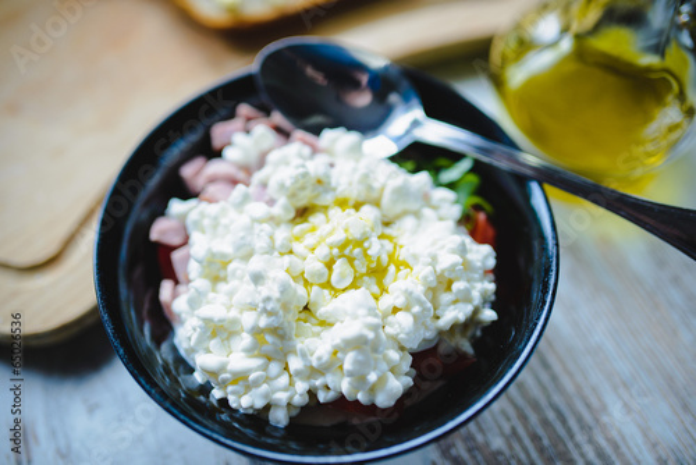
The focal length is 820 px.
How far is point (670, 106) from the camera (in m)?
0.308
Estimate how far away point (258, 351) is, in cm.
24.5
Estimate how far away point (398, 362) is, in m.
0.246
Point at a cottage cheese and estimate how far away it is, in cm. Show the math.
Position in the image: (326, 277)
Endpoints: (178, 316), (487, 247)
Size in pixels = √((487 − 178)² + (316 − 247)²) = 317 px
True size ≈ 9.8 cm
Depth = focal length × true size ÷ size in pixels = 820 × 9.8 ÷ 317 = 25.4 cm
